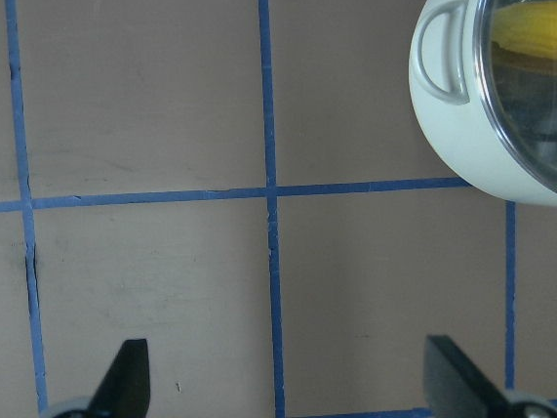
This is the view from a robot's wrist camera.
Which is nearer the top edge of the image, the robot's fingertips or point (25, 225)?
Point (25, 225)
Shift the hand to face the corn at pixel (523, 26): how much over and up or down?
Right: 20.7 centimeters / up: 16.2 centimeters
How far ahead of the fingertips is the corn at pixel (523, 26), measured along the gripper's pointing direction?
21.4 centimeters
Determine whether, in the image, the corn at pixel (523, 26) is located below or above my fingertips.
Above
